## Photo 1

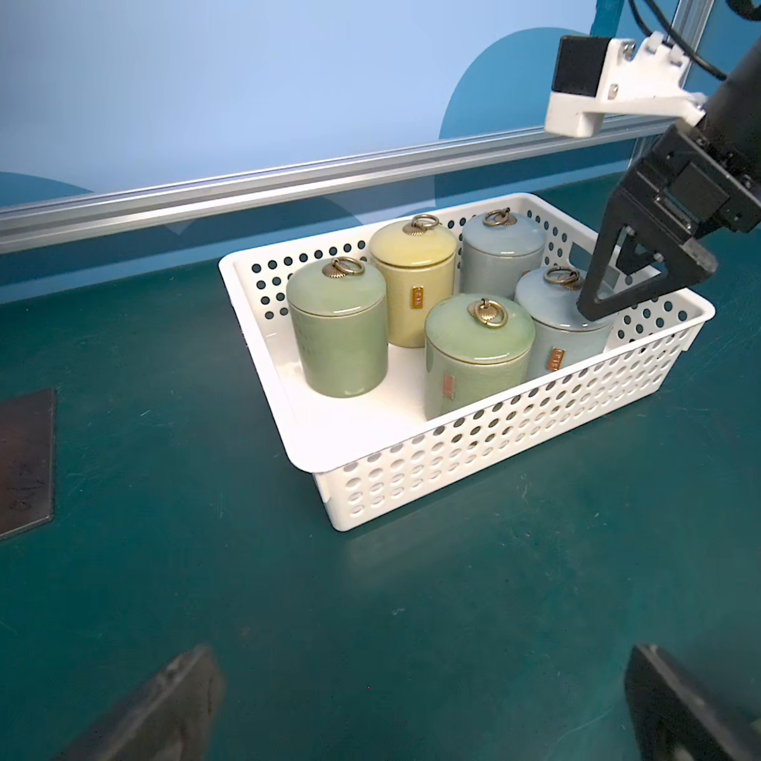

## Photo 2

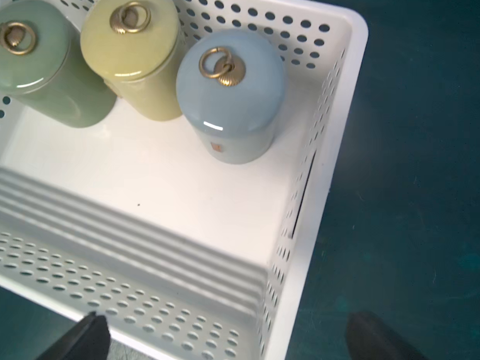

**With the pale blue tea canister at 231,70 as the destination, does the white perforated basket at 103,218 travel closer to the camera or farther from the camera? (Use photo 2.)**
closer

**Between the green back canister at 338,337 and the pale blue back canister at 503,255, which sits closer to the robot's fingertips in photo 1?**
the green back canister

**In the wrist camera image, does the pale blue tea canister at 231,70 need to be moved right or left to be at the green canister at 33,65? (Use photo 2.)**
left

